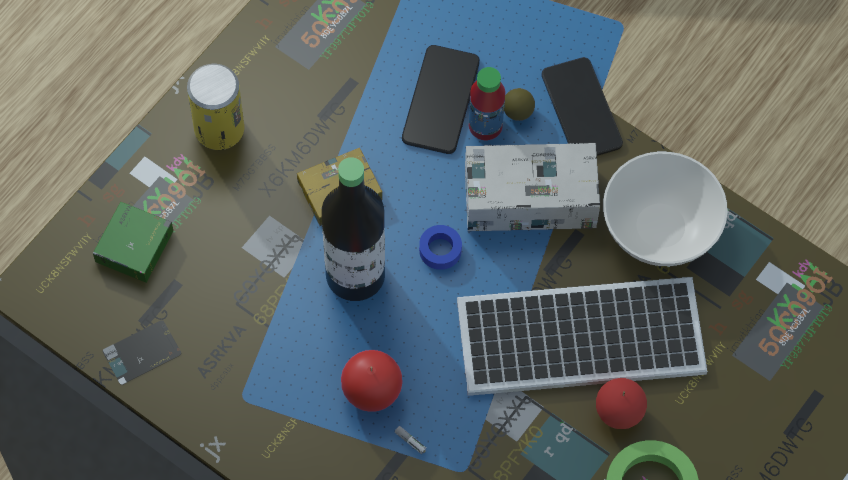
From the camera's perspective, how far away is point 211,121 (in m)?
3.010

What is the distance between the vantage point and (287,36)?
10.368ft

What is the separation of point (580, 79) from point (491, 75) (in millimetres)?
185

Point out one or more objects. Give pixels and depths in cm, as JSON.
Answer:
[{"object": "can", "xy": [216, 106], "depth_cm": 297.9}]

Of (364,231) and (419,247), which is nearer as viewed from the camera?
(364,231)

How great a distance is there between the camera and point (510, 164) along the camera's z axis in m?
3.009

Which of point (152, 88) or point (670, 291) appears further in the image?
point (152, 88)

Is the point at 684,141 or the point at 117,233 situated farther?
the point at 684,141

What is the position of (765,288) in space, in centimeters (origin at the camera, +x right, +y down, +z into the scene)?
(43.6, 6.2, 301.3)

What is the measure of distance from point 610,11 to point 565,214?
3.692 ft

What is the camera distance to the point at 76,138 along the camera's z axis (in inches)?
155.46

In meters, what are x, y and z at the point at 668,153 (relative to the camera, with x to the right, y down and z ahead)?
(0.313, -0.111, 3.025)

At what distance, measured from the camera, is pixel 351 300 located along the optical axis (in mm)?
2998

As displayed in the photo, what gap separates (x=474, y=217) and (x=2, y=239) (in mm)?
1149

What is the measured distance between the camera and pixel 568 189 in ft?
9.827

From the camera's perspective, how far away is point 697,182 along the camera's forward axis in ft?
9.969

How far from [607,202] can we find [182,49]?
123.2cm

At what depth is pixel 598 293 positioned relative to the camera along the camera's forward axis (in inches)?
117.80
